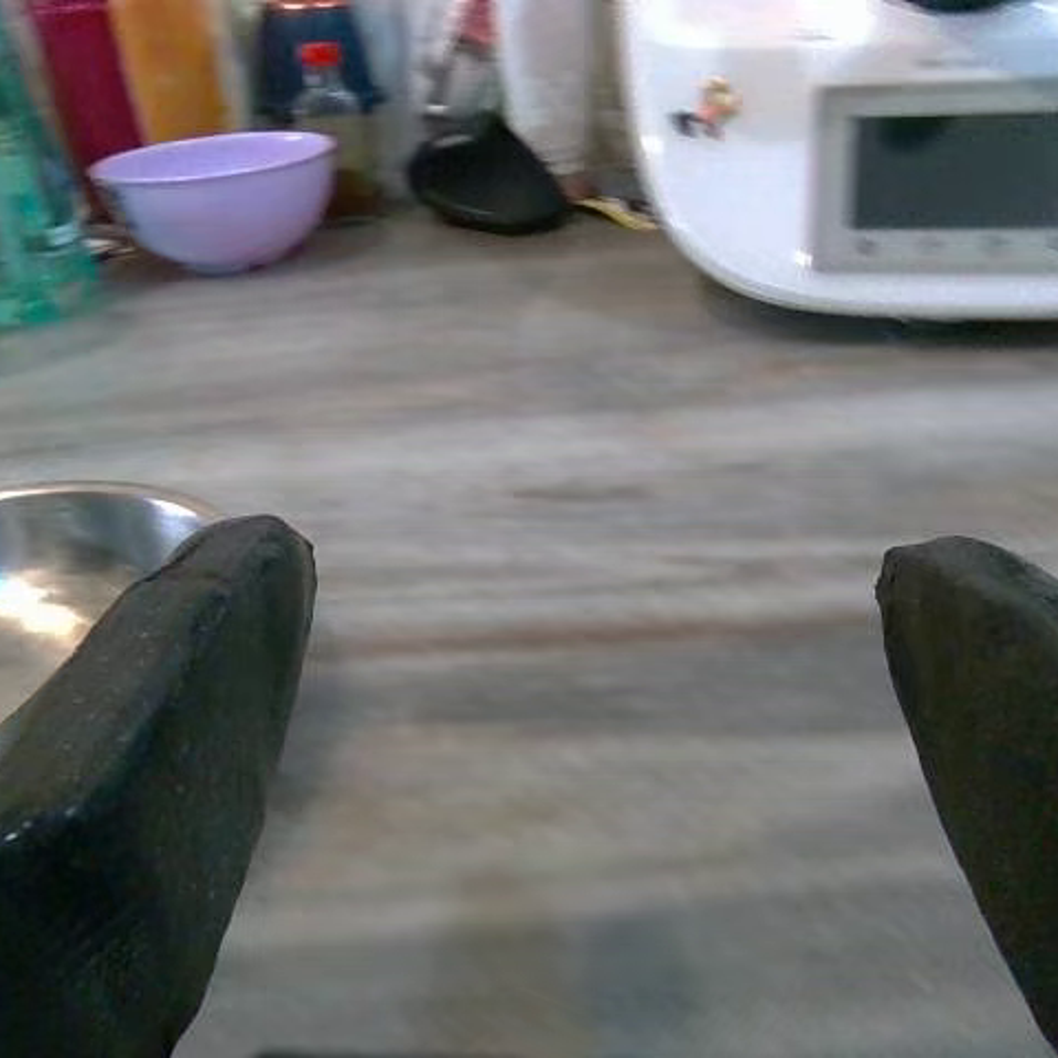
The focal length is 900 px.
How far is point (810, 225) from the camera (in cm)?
36.3
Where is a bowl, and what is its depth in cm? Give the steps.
Position in the image: (217, 203)
Edge pixels: (117, 217), (331, 190)
Apparent span = √((331 - 117)² + (217 - 190)²) = 216 px
True span ≈ 12.3 cm
Distance = focal length · true span / apparent span = 900 · 12.3 / 216 = 51.2 cm
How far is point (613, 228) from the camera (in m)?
0.526
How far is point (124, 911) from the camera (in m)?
0.061
